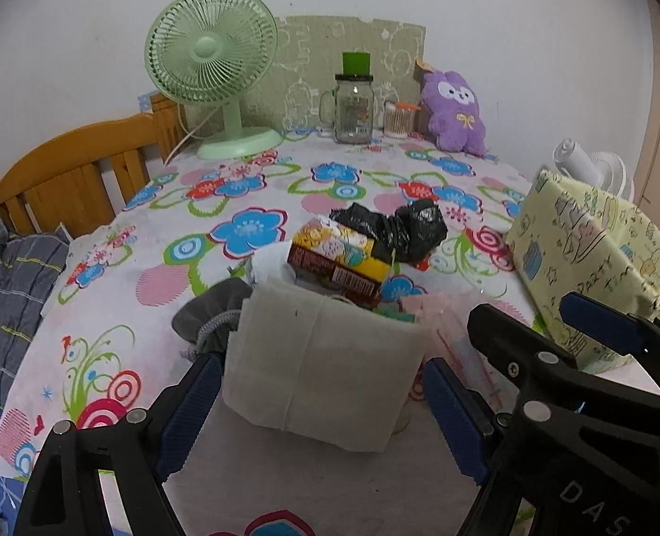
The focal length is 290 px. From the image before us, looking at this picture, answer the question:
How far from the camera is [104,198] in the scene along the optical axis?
0.638 m

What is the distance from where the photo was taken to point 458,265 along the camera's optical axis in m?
0.254

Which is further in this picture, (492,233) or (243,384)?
(492,233)

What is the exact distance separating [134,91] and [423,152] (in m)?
0.683

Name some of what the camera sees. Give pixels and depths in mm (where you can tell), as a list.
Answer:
- green desk fan [214,66]: 338 mm
- wooden headboard [77,175]
- folded white cloth [323,369]: 126 mm
- grey cloth [209,312]: 159 mm
- glass jar [353,109]

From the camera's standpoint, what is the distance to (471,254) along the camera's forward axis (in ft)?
0.876

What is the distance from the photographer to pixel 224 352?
15.1 cm

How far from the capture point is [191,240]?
27.9 centimetres

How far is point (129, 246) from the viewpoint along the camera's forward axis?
27.5 centimetres

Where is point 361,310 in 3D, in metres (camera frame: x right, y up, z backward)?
(0.015, -0.020, -0.138)

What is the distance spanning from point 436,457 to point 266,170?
1.374ft

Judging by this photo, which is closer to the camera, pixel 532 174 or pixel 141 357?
pixel 141 357

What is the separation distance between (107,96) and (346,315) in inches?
31.63

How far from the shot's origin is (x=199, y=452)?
0.126 meters

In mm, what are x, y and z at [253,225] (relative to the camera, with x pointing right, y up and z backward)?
(-81, 45, -299)

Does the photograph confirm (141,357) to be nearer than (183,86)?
Yes

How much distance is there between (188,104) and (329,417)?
1.612ft

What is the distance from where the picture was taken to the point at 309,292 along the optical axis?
140 mm
